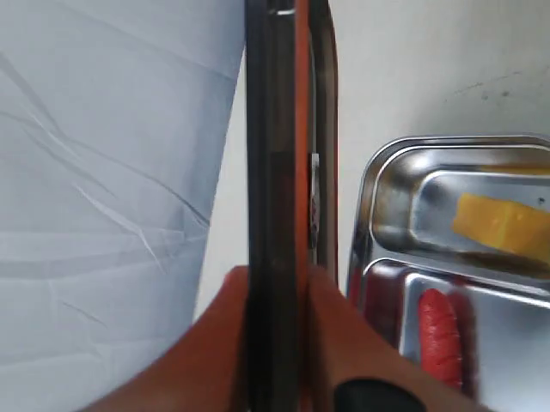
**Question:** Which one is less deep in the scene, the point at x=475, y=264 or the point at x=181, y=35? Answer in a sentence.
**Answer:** Pretty sure it's the point at x=475, y=264.

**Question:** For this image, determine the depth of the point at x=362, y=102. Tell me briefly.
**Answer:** About 427 millimetres.

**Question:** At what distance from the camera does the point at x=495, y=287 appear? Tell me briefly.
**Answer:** Maybe 306 millimetres.

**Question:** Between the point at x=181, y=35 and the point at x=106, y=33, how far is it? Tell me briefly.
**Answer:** About 96 millimetres apart.

